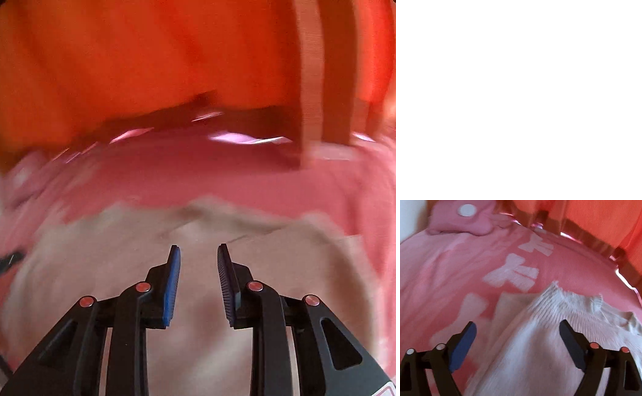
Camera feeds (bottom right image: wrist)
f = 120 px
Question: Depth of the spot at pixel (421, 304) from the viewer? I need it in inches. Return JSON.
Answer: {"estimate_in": 6.3}

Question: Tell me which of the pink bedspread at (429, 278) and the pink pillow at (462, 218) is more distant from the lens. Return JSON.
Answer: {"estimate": "pink pillow"}

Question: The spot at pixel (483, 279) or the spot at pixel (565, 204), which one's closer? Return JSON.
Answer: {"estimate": "spot at pixel (483, 279)"}

